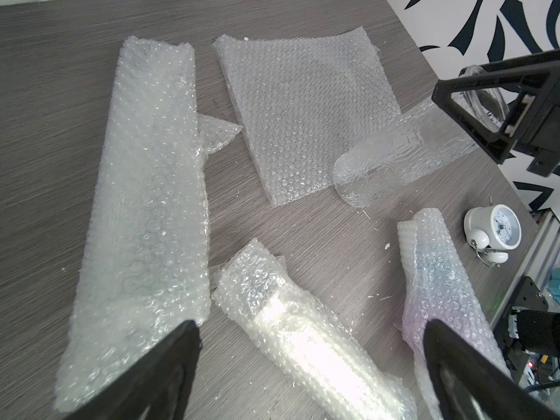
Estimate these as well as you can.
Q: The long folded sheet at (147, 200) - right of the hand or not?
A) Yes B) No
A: B
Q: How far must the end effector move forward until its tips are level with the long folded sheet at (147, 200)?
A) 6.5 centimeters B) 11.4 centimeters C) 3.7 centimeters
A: B
